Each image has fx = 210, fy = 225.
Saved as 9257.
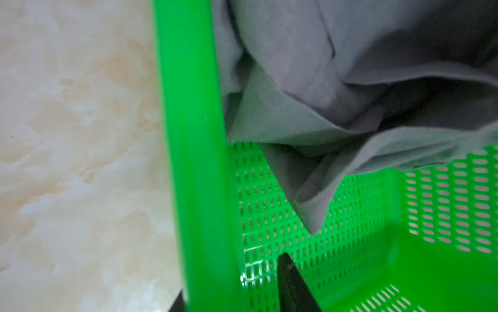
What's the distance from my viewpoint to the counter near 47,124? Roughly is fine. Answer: 12 cm
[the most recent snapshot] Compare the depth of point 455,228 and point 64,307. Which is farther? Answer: point 455,228
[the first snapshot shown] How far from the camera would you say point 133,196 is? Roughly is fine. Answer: 13 cm
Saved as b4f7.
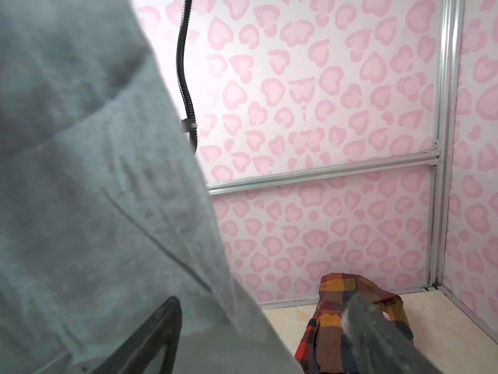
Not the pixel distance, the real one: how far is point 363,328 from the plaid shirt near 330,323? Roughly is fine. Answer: 49 cm
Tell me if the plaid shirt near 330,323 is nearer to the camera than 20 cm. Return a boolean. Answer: false
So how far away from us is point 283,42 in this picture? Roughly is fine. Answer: 57 cm
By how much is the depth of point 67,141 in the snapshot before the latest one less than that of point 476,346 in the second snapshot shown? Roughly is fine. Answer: 33 cm
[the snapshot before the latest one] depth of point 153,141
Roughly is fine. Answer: 14 cm
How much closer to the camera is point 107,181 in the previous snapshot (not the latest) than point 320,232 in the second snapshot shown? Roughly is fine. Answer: 56 cm
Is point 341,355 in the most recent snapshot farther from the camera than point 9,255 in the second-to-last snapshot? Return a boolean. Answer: true
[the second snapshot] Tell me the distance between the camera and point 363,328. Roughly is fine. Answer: 8 cm
